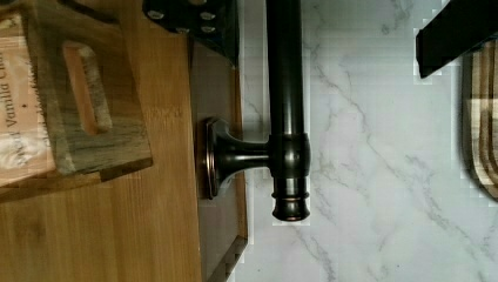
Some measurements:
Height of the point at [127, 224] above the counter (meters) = 0.130
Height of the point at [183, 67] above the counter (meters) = 0.129
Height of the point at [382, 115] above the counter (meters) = 0.000
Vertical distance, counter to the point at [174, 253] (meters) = 0.130
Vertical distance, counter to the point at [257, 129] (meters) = 0.000
